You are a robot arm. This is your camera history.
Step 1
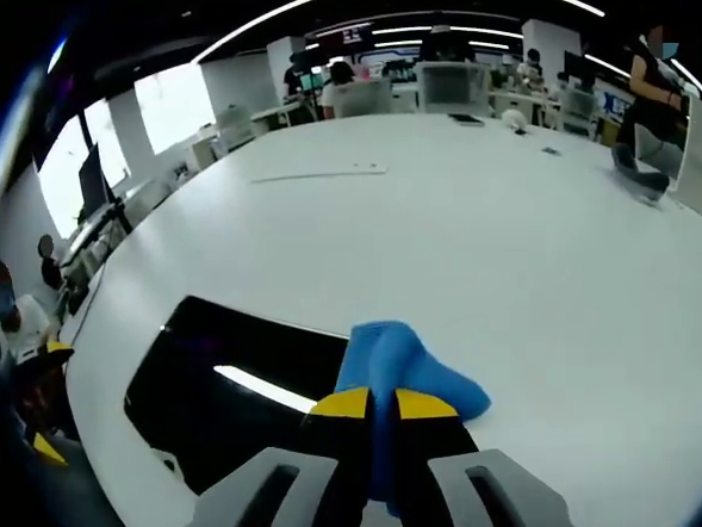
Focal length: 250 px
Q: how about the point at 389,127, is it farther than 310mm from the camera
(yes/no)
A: Yes
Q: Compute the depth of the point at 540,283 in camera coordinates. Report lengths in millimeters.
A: Approximately 173mm
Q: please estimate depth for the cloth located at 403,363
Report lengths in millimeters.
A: Approximately 110mm
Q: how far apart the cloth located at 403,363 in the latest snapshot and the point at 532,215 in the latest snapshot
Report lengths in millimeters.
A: Approximately 262mm
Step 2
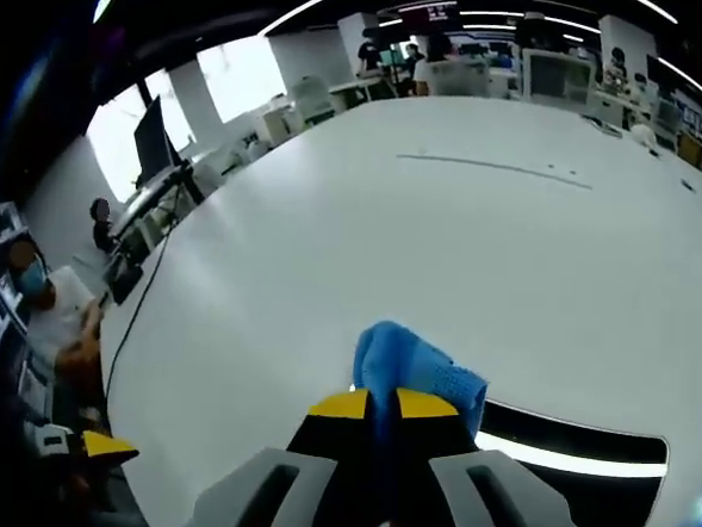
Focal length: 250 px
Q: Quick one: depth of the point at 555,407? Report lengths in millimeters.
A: Approximately 87mm
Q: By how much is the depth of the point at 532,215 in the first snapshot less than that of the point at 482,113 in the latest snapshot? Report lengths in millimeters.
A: 250mm
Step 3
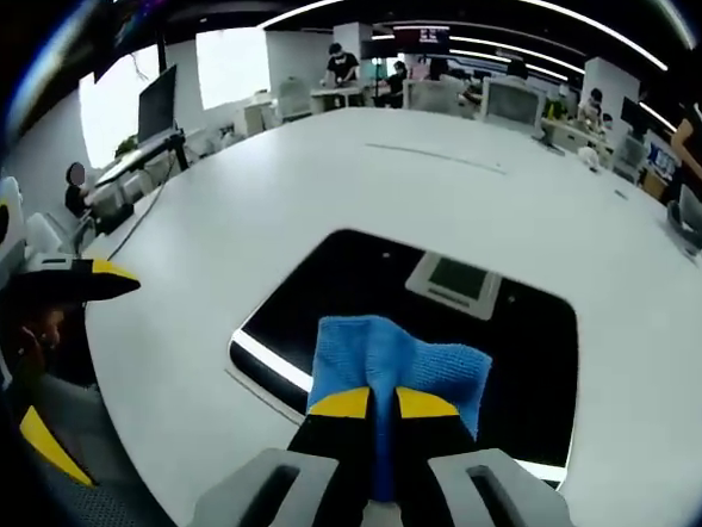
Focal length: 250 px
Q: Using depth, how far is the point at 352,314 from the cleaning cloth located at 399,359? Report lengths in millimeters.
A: Approximately 58mm
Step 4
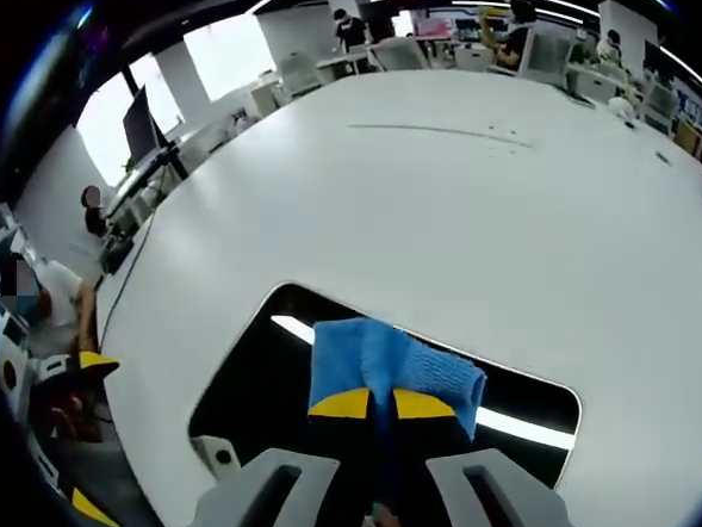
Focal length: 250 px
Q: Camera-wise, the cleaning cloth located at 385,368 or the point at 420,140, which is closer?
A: The cleaning cloth located at 385,368
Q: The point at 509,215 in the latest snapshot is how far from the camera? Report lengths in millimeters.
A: Approximately 180mm
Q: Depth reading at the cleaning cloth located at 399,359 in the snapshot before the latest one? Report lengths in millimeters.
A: Approximately 113mm
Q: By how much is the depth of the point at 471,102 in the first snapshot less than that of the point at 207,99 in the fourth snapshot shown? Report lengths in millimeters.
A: 2225mm
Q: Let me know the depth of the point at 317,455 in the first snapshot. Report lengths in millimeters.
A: Approximately 57mm
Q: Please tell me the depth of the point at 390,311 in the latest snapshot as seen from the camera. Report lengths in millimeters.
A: Approximately 160mm
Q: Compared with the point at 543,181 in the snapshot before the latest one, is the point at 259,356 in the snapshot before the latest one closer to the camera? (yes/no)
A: Yes
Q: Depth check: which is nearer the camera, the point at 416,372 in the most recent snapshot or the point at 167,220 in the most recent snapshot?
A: The point at 416,372 in the most recent snapshot
